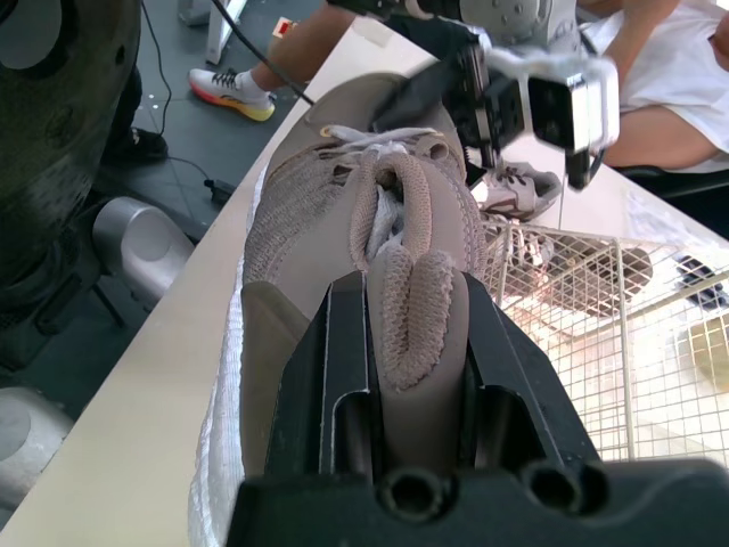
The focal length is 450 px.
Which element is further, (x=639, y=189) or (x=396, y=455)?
(x=639, y=189)

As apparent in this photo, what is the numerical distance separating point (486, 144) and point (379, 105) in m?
0.07

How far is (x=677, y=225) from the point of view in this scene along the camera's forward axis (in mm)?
670

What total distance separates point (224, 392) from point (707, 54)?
1062mm

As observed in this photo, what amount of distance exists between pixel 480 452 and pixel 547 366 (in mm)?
16

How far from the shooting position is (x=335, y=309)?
74 millimetres

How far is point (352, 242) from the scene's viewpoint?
4.32 inches

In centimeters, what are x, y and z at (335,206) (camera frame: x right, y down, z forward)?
(-0.8, -1.9, 12.4)

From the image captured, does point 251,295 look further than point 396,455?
Yes

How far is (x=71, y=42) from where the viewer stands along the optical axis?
0.21 m

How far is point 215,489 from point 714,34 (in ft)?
3.61

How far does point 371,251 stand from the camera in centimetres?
11.0

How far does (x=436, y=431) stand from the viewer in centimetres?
6.5

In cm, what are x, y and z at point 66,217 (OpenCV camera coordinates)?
(-20.7, -4.0, 30.5)

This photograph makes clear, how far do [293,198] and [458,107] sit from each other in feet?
0.49

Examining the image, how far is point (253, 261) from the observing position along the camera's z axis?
0.13m

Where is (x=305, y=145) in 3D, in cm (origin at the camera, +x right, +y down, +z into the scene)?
(-2.5, -5.6, 19.2)

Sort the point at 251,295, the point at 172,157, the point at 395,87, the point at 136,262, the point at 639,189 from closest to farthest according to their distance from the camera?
the point at 251,295 < the point at 395,87 < the point at 136,262 < the point at 639,189 < the point at 172,157

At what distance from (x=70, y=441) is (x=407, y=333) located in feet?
1.09

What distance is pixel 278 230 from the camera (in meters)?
0.14

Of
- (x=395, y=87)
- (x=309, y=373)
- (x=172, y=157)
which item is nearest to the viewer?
(x=309, y=373)

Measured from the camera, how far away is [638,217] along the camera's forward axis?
681mm

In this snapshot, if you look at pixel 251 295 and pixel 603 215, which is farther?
pixel 603 215
